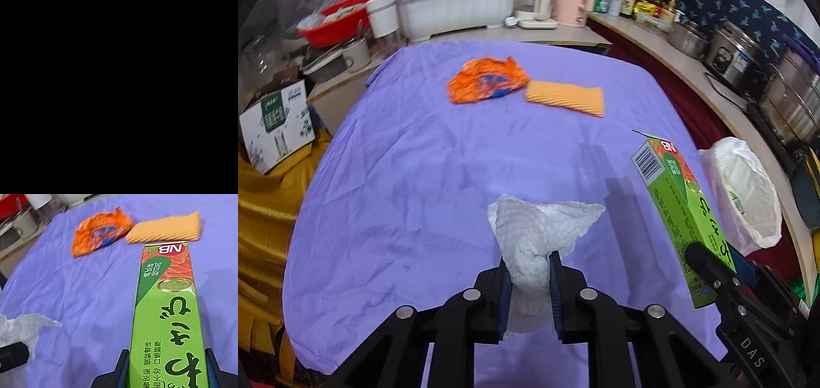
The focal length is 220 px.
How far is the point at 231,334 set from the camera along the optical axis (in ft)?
0.696

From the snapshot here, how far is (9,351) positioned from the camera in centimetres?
15.5

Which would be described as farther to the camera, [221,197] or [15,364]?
[221,197]

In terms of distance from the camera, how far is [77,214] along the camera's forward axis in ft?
2.077

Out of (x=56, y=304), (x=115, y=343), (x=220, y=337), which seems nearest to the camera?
(x=220, y=337)

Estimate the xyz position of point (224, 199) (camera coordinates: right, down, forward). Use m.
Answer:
(0.213, -0.196, 0.405)

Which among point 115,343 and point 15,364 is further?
point 115,343

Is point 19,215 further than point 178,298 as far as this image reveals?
Yes

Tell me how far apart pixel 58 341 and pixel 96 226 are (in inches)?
10.13

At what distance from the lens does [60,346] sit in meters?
0.301

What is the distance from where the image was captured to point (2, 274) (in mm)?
882

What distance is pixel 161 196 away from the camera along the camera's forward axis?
0.513 metres

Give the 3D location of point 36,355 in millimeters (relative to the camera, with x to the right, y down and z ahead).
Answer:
(-126, 92, 309)

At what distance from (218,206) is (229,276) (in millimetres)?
206

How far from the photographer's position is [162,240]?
0.372m

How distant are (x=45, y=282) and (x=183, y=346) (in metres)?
0.375

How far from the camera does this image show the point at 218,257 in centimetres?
29.6

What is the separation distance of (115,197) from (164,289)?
1.770ft

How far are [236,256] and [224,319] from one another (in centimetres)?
11.2

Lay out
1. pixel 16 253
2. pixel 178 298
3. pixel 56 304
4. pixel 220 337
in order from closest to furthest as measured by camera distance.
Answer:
1. pixel 178 298
2. pixel 220 337
3. pixel 56 304
4. pixel 16 253

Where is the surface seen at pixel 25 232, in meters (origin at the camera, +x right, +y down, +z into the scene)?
(-0.370, -0.221, 0.793)

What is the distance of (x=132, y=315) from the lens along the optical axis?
286mm

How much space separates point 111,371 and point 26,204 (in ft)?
2.457
